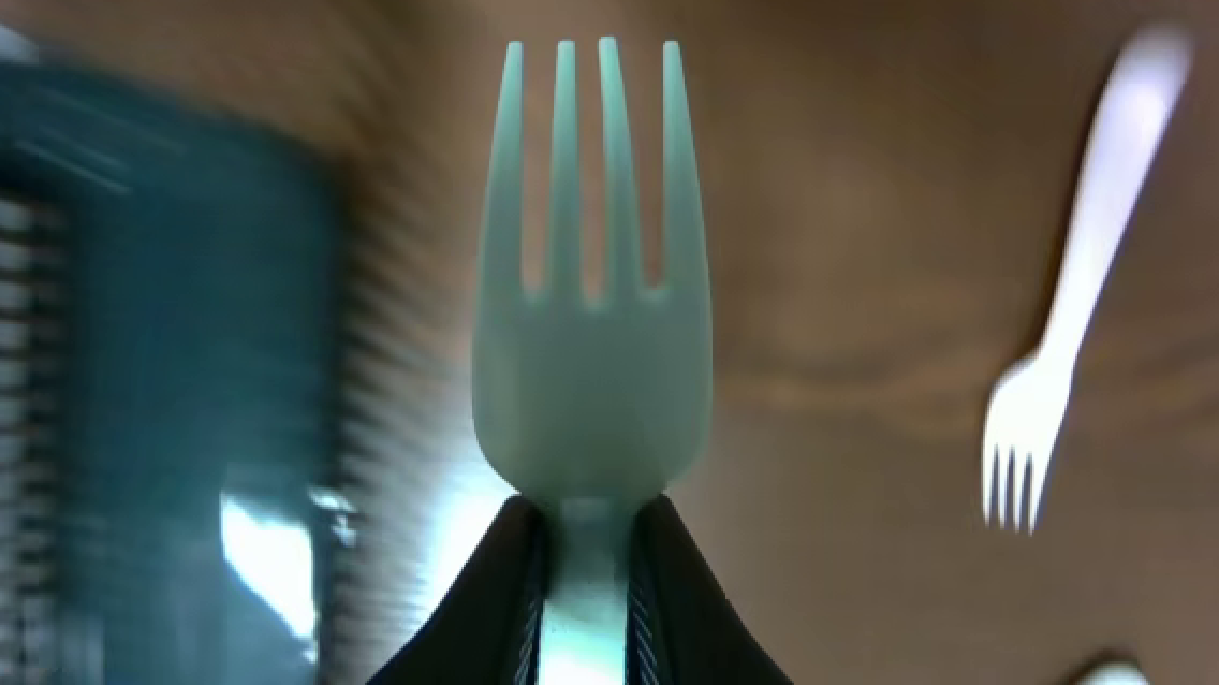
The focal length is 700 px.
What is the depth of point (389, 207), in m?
0.24
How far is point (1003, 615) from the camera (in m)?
0.26
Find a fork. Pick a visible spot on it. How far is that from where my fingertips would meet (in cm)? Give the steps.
Where the fingertips would meet: pixel (580, 551), depth: about 9.5 cm
Fork: pixel (1029, 398), depth: about 24.7 cm
Ahead = object depth - fingertip depth = 24.7 - 9.5 = 15.2 cm
Right of the fingertips: about 16.0 cm
Down from the fingertips: about 0.2 cm
Total distance = sqrt(ahead^2 + right^2 + down^2) = sqrt(15.2^2 + 16.0^2 + 0.2^2) = 22.1 cm
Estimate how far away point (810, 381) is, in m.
0.25
